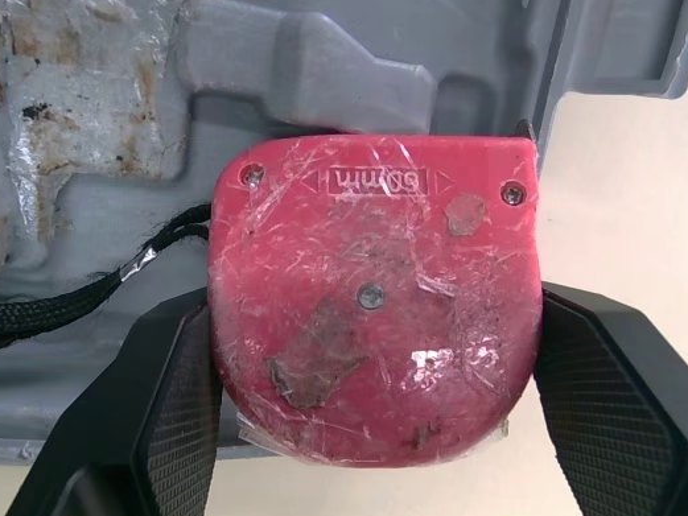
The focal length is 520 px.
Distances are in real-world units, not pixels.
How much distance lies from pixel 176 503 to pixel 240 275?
36mm

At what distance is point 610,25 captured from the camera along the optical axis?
105mm

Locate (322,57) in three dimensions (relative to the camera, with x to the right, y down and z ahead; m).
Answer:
(-0.004, -0.036, 0.094)

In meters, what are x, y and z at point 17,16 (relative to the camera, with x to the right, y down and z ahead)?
(-0.052, -0.038, 0.079)

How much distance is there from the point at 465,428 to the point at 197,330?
1.84 inches

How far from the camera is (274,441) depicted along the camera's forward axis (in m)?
0.09

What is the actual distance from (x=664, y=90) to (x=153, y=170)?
9.9 cm

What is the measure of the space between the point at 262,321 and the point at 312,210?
0.02 m

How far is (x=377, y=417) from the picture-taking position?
0.09 metres

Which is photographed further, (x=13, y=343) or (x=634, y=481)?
(x=13, y=343)

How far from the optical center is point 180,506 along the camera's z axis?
68 mm

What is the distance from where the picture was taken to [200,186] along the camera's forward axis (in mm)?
100

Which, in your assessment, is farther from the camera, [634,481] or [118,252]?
[118,252]

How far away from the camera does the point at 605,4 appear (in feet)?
0.34

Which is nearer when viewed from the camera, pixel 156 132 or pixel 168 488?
pixel 168 488

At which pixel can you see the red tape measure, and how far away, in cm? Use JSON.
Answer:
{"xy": [373, 289], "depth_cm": 8.7}

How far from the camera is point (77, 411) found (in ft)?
0.20

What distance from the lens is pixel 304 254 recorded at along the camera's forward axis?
8.7 cm
